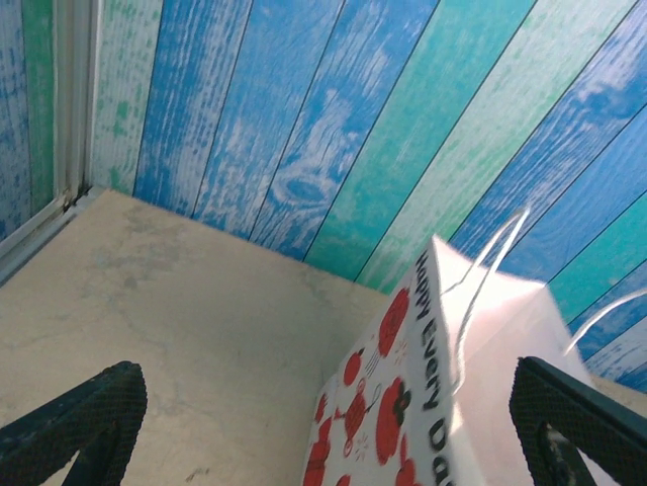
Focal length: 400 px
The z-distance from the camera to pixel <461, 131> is 514 millimetres.
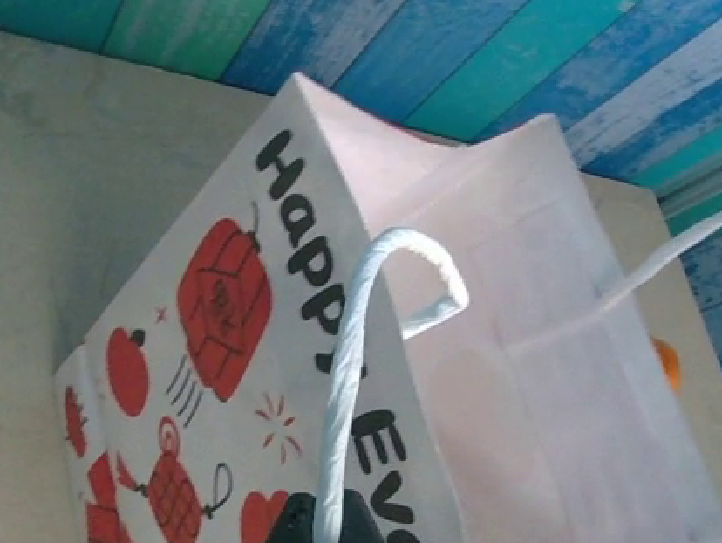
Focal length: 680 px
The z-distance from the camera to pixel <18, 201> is 384 millimetres.
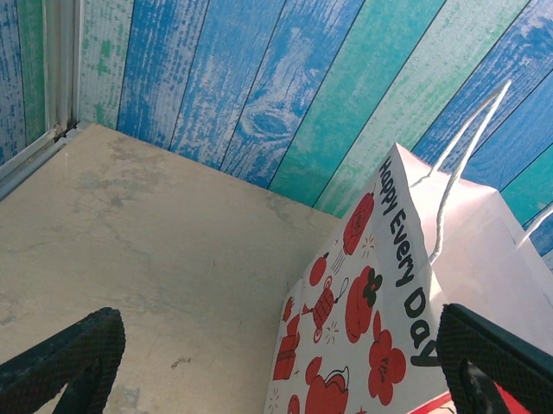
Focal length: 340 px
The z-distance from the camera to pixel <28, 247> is 368 millimetres.
